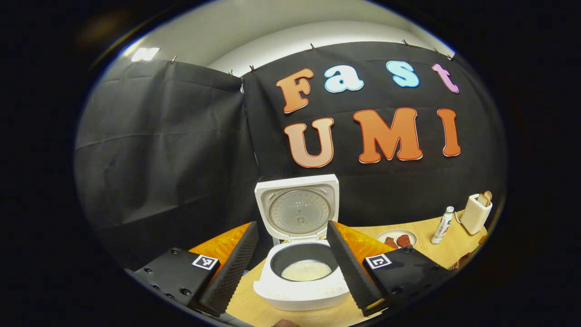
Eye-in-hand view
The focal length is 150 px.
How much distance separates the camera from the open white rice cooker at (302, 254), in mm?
About 447 mm

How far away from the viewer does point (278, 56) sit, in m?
About 0.896 m

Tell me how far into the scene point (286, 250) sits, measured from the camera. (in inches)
About 16.6 in

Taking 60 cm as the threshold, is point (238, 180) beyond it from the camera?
Yes

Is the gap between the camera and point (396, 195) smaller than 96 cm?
Yes

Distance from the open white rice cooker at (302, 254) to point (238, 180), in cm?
About 64.9 cm

